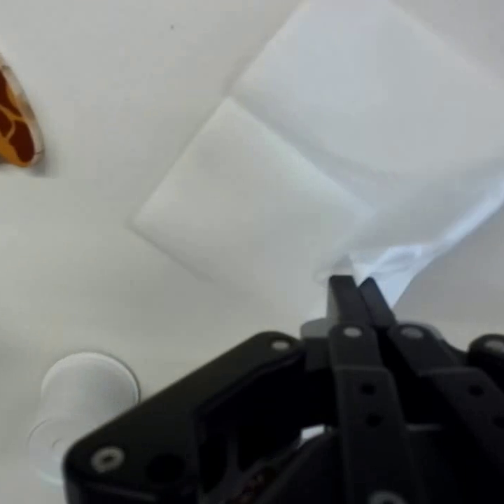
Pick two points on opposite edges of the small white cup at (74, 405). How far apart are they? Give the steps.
True span ≈ 5.9 cm
Edges: (30, 453), (117, 360)
Span in the image = √((117 − 30)² + (453 − 360)²) = 127 px
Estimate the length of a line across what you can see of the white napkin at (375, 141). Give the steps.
True span ≈ 14.3 cm
Edges: (259, 295), (447, 46)
Span in the image = √((447 − 259)² + (295 − 46)²) = 312 px
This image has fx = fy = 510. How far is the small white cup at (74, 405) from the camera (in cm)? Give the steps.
Depth = focal length × true span ÷ span in the image = 510 × 5.9 ÷ 127 = 23.7 cm
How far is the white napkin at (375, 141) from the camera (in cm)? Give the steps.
Depth = focal length × true span ÷ span in the image = 510 × 14.3 ÷ 312 = 23.4 cm
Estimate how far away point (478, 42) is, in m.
0.226
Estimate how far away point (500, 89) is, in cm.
23.0
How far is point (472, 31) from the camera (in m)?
0.224
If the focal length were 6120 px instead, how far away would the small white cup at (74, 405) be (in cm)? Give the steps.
Depth = focal length × true span ÷ span in the image = 6120 × 5.9 ÷ 127 = 284.3 cm
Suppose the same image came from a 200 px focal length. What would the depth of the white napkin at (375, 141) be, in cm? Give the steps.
Depth = focal length × true span ÷ span in the image = 200 × 14.3 ÷ 312 = 9.2 cm
